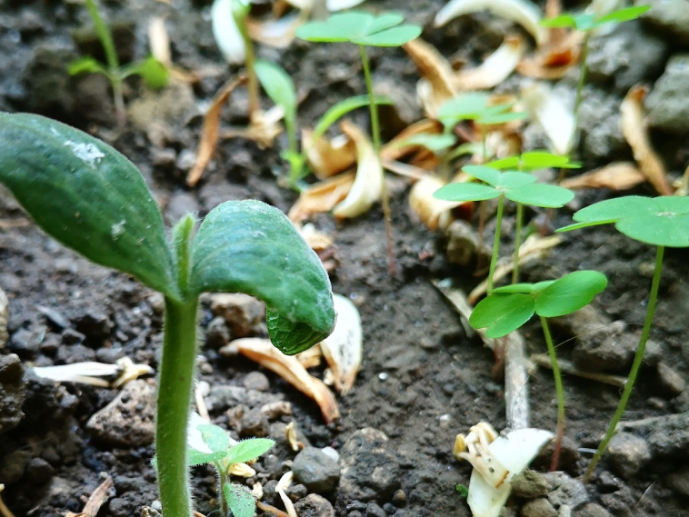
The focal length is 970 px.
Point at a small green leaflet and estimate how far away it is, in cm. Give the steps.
Pixel: (361, 29)
Endpoints: (298, 29), (421, 30)
Apparent size = sqrt((421 - 298)**2 + (30 - 29)**2) = 123 px
True size ~ 2.3 cm
Depth = focal length * true size / apparent size = 970 * 2.3 / 123 = 18.1 cm
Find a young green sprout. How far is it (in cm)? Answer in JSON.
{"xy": [162, 263], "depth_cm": 11.3}
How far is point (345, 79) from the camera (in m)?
0.226
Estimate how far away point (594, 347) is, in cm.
16.9
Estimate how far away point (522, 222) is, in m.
0.193
